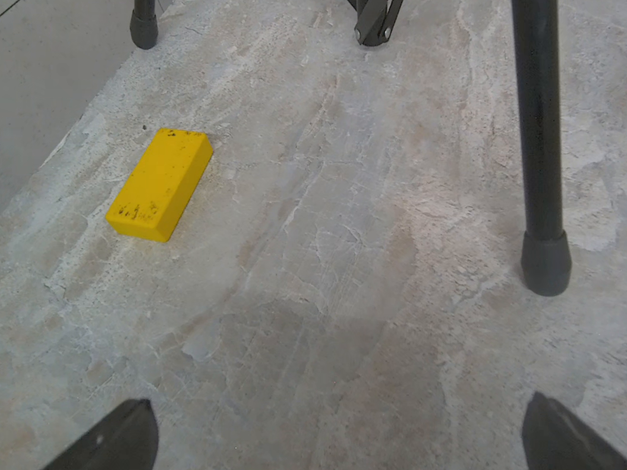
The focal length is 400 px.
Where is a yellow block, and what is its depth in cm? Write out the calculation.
Location: (145, 212)
Edges: (132, 236), (187, 131)
Size in the image = sqrt((187 - 132)^2 + (236 - 131)^2) = 119 px
Physical size ≈ 6.0 cm
Distance = focal length * physical size / size in the image = 400 * 6.0 / 119 = 20.2 cm
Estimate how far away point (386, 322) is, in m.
0.170
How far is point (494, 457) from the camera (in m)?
0.139
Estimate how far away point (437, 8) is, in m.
0.295
